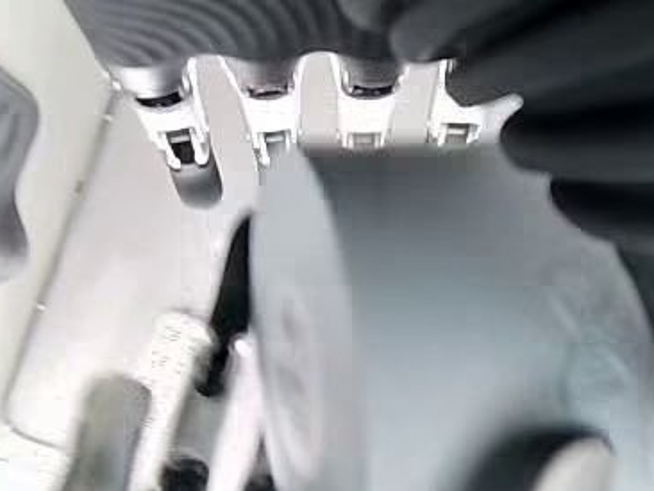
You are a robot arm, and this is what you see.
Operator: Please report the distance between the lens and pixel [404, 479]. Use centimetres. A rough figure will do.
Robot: Pixel [404, 479] is at a depth of 7 centimetres.
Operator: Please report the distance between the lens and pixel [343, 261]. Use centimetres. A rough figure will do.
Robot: Pixel [343, 261] is at a depth of 7 centimetres.
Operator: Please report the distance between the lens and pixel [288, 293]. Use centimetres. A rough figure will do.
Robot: Pixel [288, 293] is at a depth of 9 centimetres.
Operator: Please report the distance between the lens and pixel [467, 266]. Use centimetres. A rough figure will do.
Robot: Pixel [467, 266] is at a depth of 7 centimetres.
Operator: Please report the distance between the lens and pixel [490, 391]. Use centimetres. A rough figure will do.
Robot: Pixel [490, 391] is at a depth of 7 centimetres.
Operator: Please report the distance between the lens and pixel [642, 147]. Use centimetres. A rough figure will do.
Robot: Pixel [642, 147] is at a depth of 6 centimetres.
